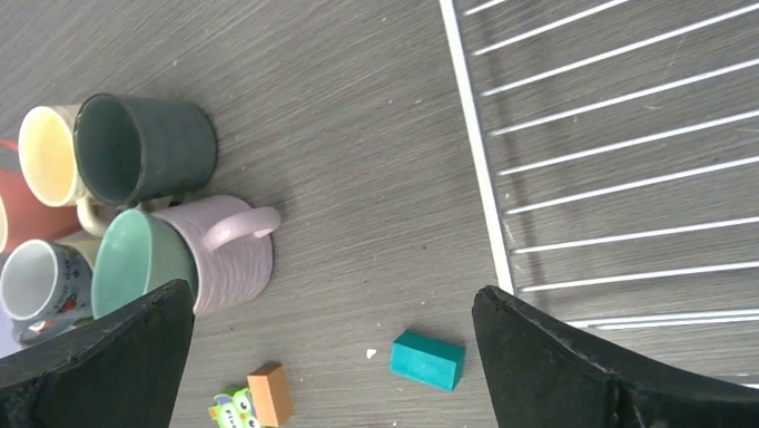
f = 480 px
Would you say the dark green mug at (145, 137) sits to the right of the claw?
No.
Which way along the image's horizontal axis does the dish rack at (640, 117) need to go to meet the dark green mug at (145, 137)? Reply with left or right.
Left.
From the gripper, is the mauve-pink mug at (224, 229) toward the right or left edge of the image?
Left.
